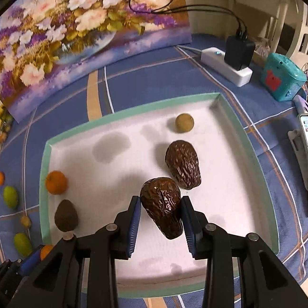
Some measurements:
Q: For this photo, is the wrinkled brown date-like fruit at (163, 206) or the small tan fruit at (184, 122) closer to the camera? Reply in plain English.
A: The wrinkled brown date-like fruit, by the look of it.
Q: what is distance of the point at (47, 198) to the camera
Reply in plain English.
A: It's 171 mm away.
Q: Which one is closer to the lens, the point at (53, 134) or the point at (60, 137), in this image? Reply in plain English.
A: The closer one is the point at (60, 137).
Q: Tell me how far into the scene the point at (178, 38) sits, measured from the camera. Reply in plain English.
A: Roughly 300 mm.
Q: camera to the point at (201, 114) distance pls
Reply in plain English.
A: Roughly 207 mm.
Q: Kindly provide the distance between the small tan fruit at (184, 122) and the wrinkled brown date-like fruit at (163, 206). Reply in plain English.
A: 114 mm or so.
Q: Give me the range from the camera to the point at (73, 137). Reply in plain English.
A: The point at (73, 137) sits about 208 mm away.
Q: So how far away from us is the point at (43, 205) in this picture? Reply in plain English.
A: Depth: 159 mm.
